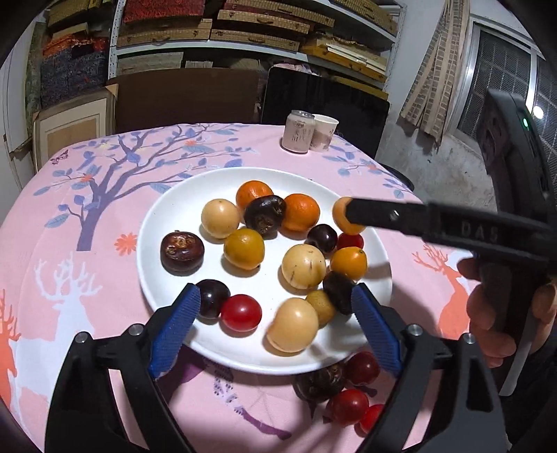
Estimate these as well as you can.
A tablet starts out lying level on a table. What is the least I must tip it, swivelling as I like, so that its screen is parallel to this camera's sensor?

49°

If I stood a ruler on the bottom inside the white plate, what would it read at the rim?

31 millimetres

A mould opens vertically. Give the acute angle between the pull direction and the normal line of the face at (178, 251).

14°

